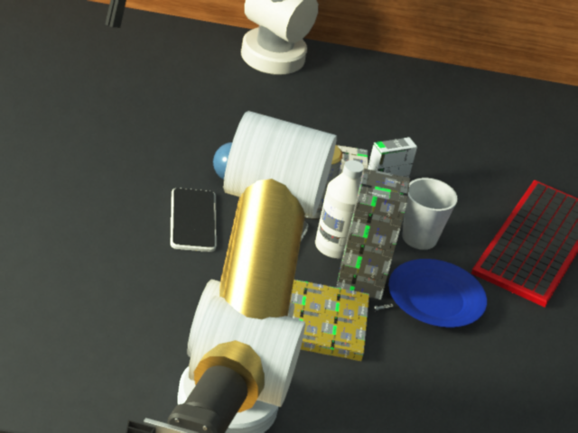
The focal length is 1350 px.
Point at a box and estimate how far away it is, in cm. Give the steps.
Pixel: (373, 232)
Edges: (349, 227), (397, 239)
Apparent span = sqrt((397 - 349)^2 + (239 - 227)^2) = 49 px
Physical span: about 7.4 cm
Depth = focal length * physical span / apparent span = 1350 * 7.4 / 49 = 203.9 cm
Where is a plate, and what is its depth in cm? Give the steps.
Pixel: (437, 292)
Edges: (390, 277), (485, 308)
Apparent span = sqrt((485 - 390)^2 + (308 - 277)^2) = 100 px
Physical span: about 15.7 cm
Depth = focal length * physical span / apparent span = 1350 * 15.7 / 100 = 211.9 cm
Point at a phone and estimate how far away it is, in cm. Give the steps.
Pixel: (193, 219)
Edges: (172, 219), (215, 219)
Apparent span = 215 - 172 = 43 px
Physical span: about 7.1 cm
Depth = focal length * physical span / apparent span = 1350 * 7.1 / 43 = 222.9 cm
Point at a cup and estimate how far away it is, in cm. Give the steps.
Pixel: (427, 212)
Edges: (423, 249), (435, 180)
Apparent span = sqrt((435 - 423)^2 + (249 - 180)^2) = 70 px
Physical span: about 11.6 cm
Depth = focal length * physical span / apparent span = 1350 * 11.6 / 70 = 223.7 cm
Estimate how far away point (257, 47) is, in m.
2.564
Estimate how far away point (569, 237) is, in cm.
228.7
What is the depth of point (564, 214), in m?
2.336
